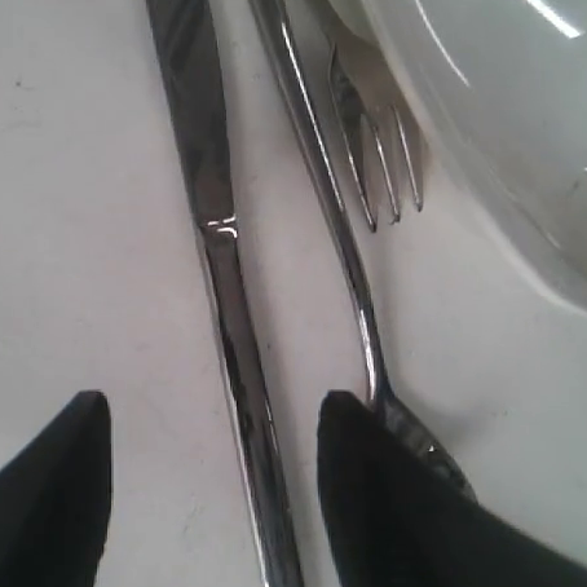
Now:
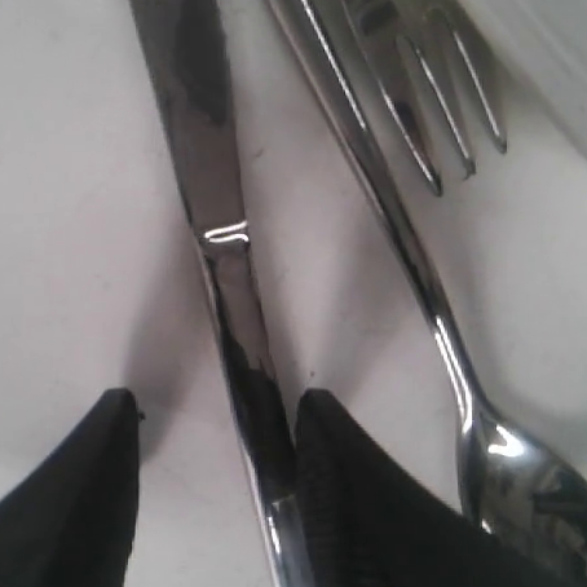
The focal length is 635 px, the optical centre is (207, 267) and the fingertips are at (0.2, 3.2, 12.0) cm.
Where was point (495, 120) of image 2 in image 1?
[417, 189]
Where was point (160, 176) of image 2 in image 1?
[178, 175]
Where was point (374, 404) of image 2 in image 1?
[310, 374]
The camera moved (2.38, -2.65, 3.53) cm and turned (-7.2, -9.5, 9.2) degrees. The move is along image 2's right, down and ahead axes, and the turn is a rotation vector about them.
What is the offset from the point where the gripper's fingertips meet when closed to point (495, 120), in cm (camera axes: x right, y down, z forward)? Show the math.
In image 1: (417, 189)
Lens distortion: small
Without the rotation = (417, 189) rotated by (7.2, 9.5, -9.2) degrees = (525, 52)
Disparity in y = 52 − 120 = -68 px
Pixels from centre = 52 − 267 = -215 px
Depth = (focal length × move down − pixels from centre × move ahead) ÷ disparity = (635 × (-2.65) − (-215) × 3.53) ÷ (-68) = (-1682.75 − (-758.95)) ÷ (-68) = -923.8 ÷ (-68) = 13.6 cm
Right of the camera = (x − centre x) × depth ÷ focal length = (495 − 207) × 13.6 ÷ 635 = 6.2 cm
Down from the camera = (y − centre y) × depth ÷ focal length = (120 − 267) × 13.6 ÷ 635 = -3.1 cm
From the fingertips = (right, down, depth) − fingertips = (6.2, -3.1, 13.6) − (0.2, 3.2, 12.0) = (6.0, -6.3, 1.6) cm
Between the fingers? no
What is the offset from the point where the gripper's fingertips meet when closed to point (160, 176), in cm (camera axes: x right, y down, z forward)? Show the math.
In image 1: (178, 175)
Lens distortion: small
Without the rotation = (178, 175) rotated by (7.2, 9.5, -9.2) degrees = (263, 89)
Disparity in x = 263 − 160 = 103 px
Pixels from centre = 263 − 207 = 56 px
Depth = (focal length × move right − pixels from centre × move ahead) ÷ disparity = (635 × 2.38 − 56 × 3.53) ÷ 103 = (1511.3 − 197.68) ÷ 103 = 1313.62 ÷ 103 = 12.8 cm
Right of the camera = (x − centre x) × depth ÷ focal length = (160 − 207) × 12.8 ÷ 635 = -0.9 cm
Down from the camera = (y − centre y) × depth ÷ focal length = (176 − 267) × 12.8 ÷ 635 = -1.8 cm
From the fingertips = (right, down, depth) − fingertips = (-0.9, -1.8, 12.8) − (0.2, 3.2, 12.0) = (-1.1, -5.0, 0.8) cm
Between the fingers? no
